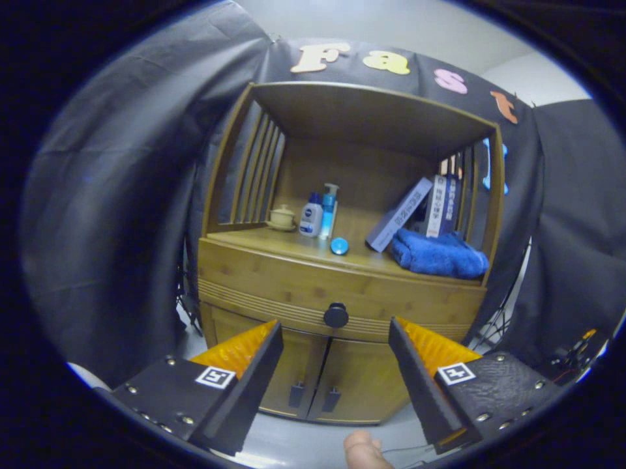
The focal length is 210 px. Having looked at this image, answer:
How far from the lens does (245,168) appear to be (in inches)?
17.68

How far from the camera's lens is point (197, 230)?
714mm

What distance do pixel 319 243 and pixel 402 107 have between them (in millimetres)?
405

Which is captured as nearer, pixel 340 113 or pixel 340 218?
pixel 340 113

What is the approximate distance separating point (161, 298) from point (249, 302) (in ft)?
1.878

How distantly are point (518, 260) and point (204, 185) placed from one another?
1.486 m

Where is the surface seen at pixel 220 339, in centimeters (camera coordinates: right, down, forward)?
(-20.3, 24.6, 36.9)

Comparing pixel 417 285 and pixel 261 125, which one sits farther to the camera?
pixel 261 125

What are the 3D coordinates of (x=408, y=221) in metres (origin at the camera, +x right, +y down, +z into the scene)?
(0.294, -0.048, 0.615)

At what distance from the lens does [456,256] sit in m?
0.297

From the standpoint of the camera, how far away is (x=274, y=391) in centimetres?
37.6

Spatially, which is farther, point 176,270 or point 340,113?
point 176,270

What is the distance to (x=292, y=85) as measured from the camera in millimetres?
329

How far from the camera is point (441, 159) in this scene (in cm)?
57.3

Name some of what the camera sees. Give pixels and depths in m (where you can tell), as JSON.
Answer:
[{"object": "blue towel", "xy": [440, 255], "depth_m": 0.303}, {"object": "countertop", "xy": [365, 259]}, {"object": "blue round lid", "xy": [339, 245], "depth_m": 0.386}, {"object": "small lidded cup", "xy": [281, 217], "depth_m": 0.596}]

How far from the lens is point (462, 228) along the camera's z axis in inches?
16.26

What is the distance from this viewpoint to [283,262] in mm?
328

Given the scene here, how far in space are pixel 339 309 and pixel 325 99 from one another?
471 millimetres
